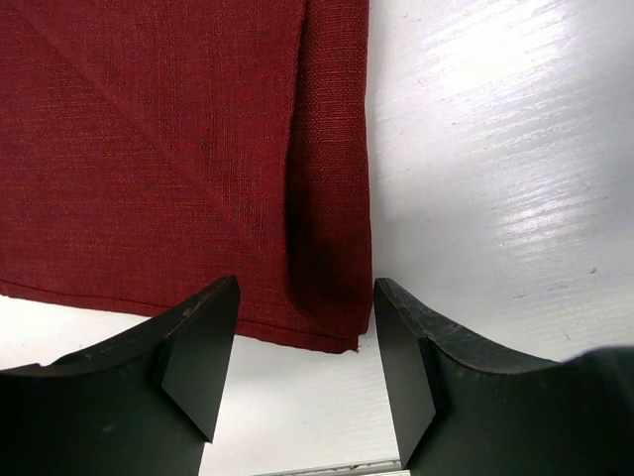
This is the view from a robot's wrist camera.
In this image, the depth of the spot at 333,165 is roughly 171 millimetres.
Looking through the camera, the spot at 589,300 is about 166 millimetres away.
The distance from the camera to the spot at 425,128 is 164 millimetres.
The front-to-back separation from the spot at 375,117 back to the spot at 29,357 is 97 millimetres.
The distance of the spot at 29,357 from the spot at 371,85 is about 284 millimetres.
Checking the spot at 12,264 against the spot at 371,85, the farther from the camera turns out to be the spot at 12,264.
